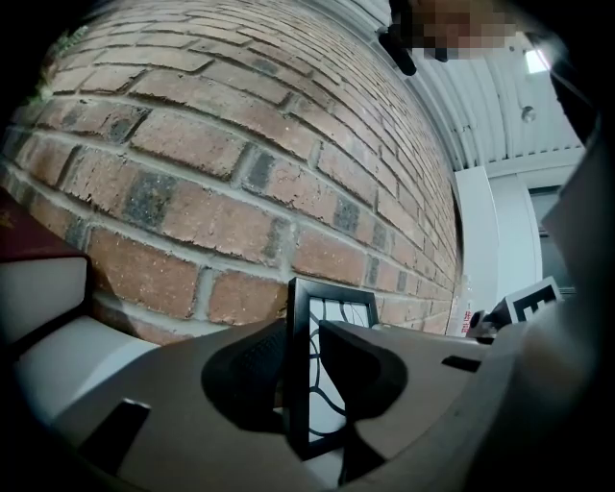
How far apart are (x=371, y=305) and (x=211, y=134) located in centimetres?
24.7

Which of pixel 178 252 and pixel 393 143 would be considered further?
pixel 393 143

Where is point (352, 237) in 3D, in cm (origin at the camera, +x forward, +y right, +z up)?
(18.0, 5.7, 0.9)

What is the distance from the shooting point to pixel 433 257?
387mm

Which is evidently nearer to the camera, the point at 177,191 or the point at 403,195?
the point at 177,191

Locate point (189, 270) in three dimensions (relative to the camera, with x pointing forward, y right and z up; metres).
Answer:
(0.092, -0.089, -0.019)

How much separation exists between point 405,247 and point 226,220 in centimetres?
31.1

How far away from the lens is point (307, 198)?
147 mm

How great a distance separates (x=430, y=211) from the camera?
39.0 centimetres

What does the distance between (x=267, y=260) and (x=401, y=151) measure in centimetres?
41.2

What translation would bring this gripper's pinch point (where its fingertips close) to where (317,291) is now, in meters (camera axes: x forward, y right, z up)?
(0.018, 0.002, 0.011)

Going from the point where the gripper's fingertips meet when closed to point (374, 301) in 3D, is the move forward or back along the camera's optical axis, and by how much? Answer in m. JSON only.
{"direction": "forward", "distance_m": 0.055}

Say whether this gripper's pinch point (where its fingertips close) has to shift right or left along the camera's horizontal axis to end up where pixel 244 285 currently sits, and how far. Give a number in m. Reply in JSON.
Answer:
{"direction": "left", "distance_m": 0.060}

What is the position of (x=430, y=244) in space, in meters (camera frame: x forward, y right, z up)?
(0.365, 0.374, 0.002)

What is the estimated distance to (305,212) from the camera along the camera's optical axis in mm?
145

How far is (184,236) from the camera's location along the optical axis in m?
0.091

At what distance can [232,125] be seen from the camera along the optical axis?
0.107m

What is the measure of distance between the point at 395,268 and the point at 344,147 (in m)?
0.219

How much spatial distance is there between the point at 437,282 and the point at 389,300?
0.396 metres

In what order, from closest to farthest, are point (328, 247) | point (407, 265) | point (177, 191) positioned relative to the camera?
point (177, 191) < point (328, 247) < point (407, 265)

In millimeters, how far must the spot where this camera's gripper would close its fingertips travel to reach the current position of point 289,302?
26

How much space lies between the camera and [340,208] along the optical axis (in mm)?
172

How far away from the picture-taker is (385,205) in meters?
0.228

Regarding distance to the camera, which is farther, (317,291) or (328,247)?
(328,247)

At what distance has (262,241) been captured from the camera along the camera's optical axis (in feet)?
0.403

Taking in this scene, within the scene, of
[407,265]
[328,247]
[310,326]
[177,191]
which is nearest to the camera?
[177,191]

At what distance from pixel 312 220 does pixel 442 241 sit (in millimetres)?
647
